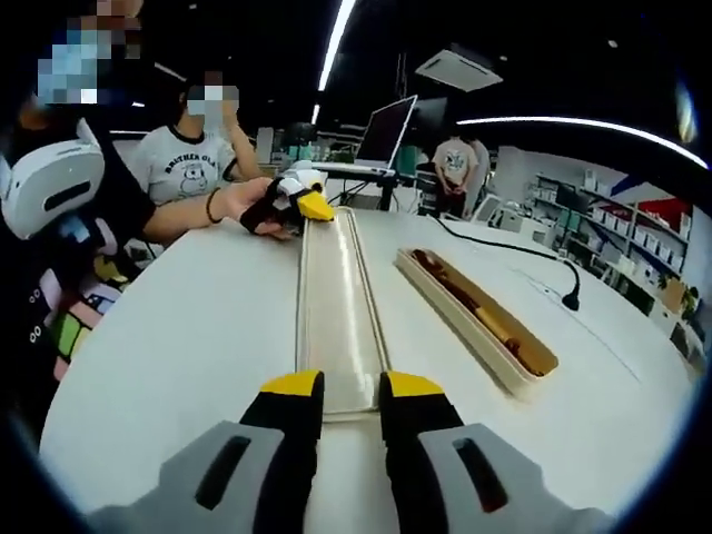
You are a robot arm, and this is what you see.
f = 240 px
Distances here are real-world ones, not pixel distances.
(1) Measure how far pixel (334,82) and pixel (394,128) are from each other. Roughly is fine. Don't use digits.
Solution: four hundred thirty-one centimetres
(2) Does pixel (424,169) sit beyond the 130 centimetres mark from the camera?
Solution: yep
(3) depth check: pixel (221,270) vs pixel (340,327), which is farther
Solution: pixel (221,270)
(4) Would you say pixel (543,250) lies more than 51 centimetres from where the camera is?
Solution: yep
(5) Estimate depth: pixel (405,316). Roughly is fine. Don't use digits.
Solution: twenty-one centimetres
